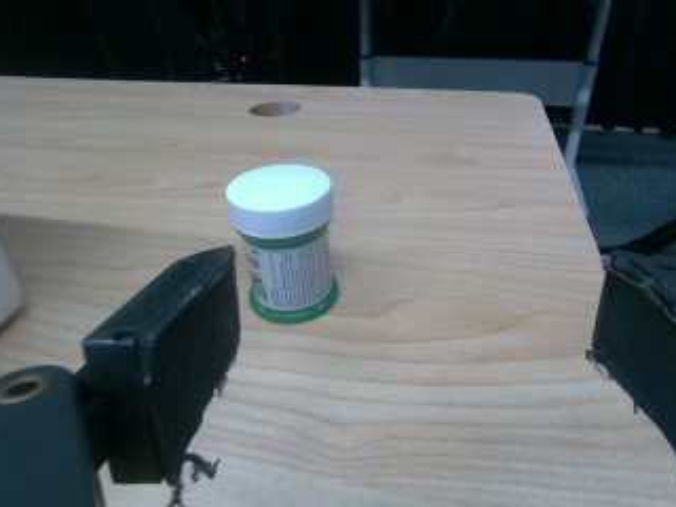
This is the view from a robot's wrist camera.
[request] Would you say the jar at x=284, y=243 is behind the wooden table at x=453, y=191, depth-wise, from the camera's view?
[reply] No
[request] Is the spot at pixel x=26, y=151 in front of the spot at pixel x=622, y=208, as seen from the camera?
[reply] Yes
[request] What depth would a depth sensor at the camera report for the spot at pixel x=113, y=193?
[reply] Approximately 30.1 cm.
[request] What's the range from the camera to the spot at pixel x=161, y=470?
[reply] Its depth is about 6.8 cm.
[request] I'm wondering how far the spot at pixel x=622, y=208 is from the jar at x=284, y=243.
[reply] Best guess: 167.8 cm.
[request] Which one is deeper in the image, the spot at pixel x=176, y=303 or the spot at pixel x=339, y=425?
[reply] My answer is the spot at pixel x=339, y=425.
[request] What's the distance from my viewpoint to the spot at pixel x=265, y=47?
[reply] About 190.0 cm.
